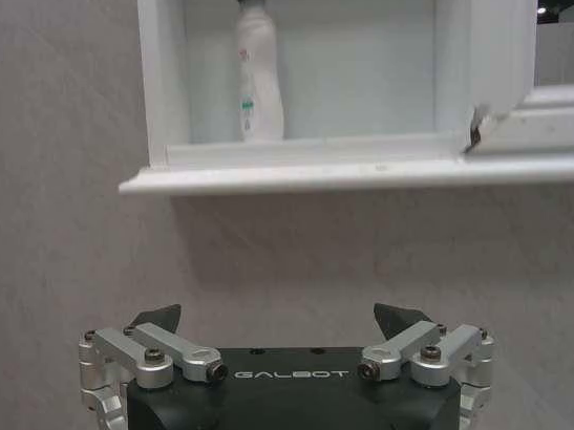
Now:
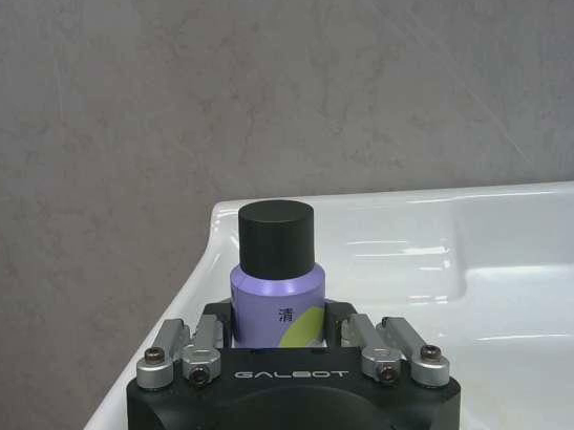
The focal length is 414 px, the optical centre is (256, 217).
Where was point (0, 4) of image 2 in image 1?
[90, 316]
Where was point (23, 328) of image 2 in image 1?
out of view
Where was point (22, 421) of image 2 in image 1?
out of view
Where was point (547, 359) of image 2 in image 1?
out of view
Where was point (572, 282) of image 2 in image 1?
out of view
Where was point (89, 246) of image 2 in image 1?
out of view
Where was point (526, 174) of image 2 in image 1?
out of view
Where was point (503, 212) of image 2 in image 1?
out of view
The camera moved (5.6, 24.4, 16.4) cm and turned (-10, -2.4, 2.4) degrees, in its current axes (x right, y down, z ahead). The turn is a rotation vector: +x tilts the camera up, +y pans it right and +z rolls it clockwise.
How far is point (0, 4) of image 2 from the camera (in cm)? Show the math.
Match in image 1: (90, 316)
Lens distortion: small
With the camera's turn undone = (90, 316) rotated by (10, 2.4, -2.4) degrees = (117, 247)
Shift in y = 247 - 4 = 243 px
Pixels from centre = 247 - 217 = 30 px
Depth = (focal length * move down - pixels from centre * move ahead) / shift = (414 * 24.4 - 30 * 16.4) / 243 = (10101.6 - 492) / 243 = 9609.6 / 243 = 39.5 cm
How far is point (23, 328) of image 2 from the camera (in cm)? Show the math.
Match in image 1: out of view, so can't triangulate
Depth by eye: about 51.6 cm
